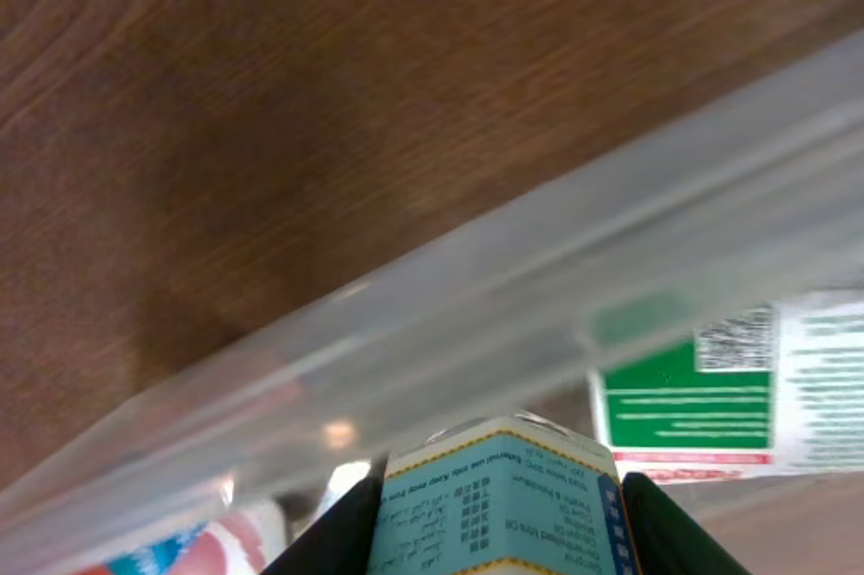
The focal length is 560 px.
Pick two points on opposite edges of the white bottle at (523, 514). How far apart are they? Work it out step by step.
True size ≈ 3.6 cm
Edges: (379, 514), (624, 514)
Size in pixels = 624 - 379 = 245 px
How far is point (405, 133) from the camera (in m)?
0.133
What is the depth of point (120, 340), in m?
0.169
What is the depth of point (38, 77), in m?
0.138
